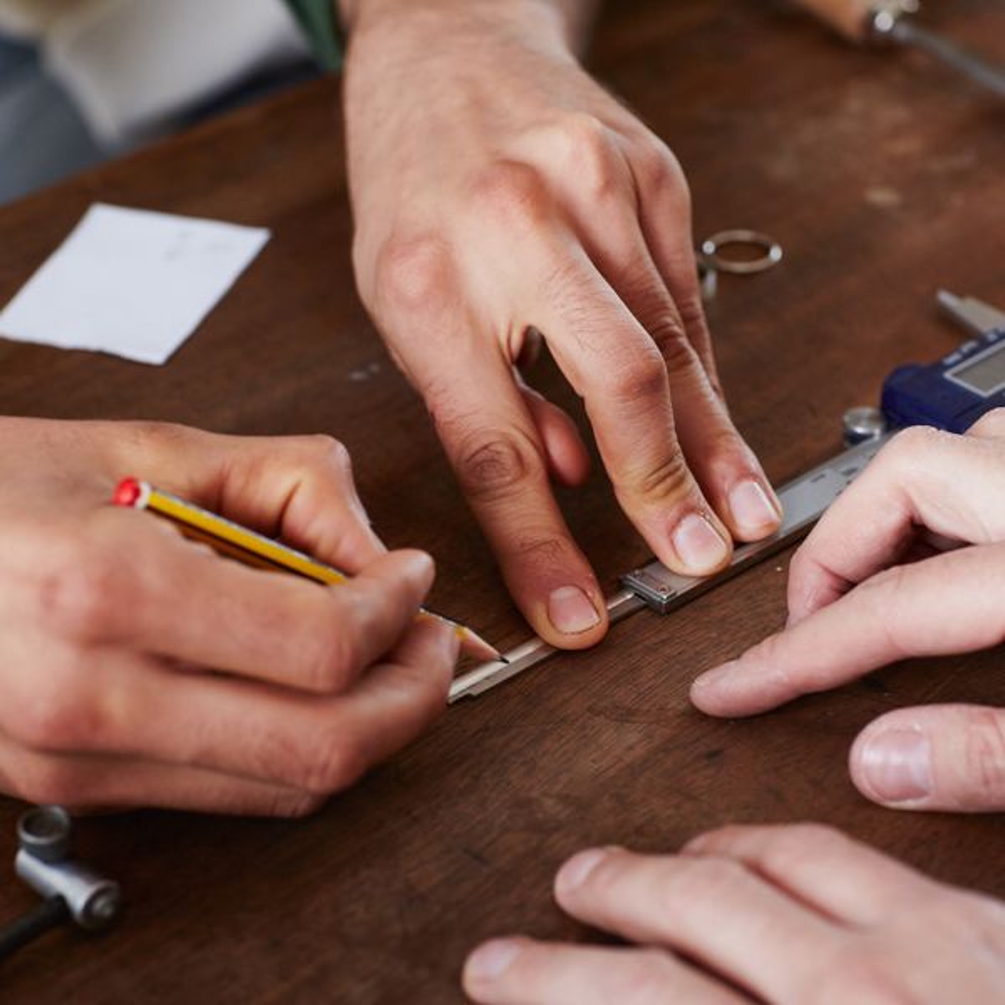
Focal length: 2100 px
Query: Which of the metal ring at [741, 263] or the metal rod at [531, 654] is the shorter distance from the camera?
Result: The metal rod.
Query: What length does the metal ring at [741, 263] have? Measure in centimetres.
Result: 2.3 cm.
Query: Ignore everything else; how wide is the yellow pencil at [263, 548]? Measure in centimetres.
Result: 0.6 cm.
Query: Can I get the width of the silver metal strip at [690, 588]? Measure in centimetres.
Result: 1.4 cm.
Query: distance camera the silver metal strip at [690, 588]
Measure in centimetres.
Result: 48.2 cm.
